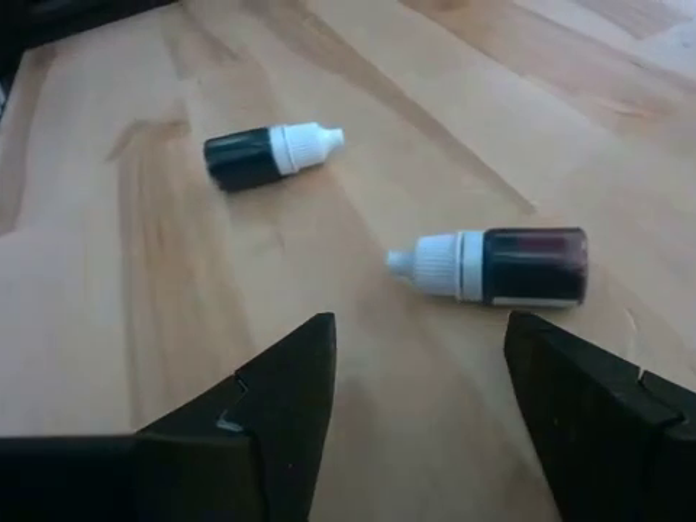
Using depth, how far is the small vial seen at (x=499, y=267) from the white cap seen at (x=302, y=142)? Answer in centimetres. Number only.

8.2

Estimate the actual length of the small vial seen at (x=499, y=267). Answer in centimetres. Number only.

4.5

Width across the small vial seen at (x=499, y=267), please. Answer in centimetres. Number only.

1.6

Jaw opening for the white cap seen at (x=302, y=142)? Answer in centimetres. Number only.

1.4

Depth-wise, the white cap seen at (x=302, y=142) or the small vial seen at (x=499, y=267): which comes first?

small vial

